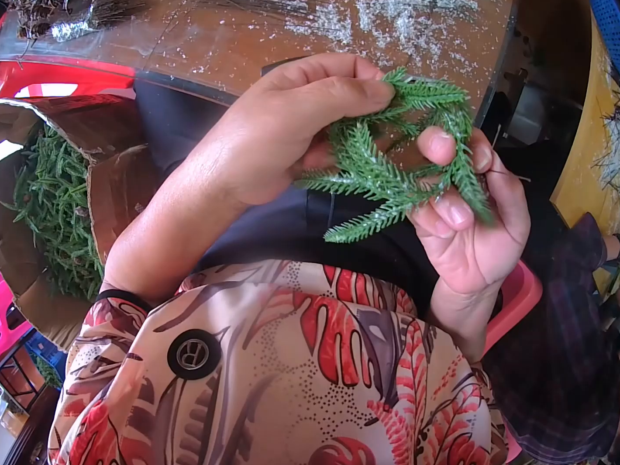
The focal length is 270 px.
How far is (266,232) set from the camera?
294 millimetres

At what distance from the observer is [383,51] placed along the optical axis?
19.1 cm

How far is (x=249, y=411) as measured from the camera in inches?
5.45

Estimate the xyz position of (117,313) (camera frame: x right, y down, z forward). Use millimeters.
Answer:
(-165, 71, 182)

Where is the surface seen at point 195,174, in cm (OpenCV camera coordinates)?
(-6.4, -3.3, 13.8)

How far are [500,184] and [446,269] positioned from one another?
7.8 centimetres

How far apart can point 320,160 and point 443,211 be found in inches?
2.87

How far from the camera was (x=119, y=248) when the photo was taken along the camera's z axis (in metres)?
0.20

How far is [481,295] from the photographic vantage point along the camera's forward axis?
180mm

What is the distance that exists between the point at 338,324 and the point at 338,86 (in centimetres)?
16.5

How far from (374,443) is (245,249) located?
23.7 cm

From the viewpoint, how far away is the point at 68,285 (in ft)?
1.95

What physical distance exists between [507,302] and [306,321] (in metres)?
0.47

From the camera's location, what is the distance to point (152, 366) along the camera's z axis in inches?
5.67

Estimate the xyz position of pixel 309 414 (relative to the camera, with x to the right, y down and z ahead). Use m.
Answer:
(0.003, 0.124, 0.154)

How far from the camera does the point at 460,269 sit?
6.50 inches

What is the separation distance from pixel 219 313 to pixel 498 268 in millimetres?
198

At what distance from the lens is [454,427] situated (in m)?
0.15
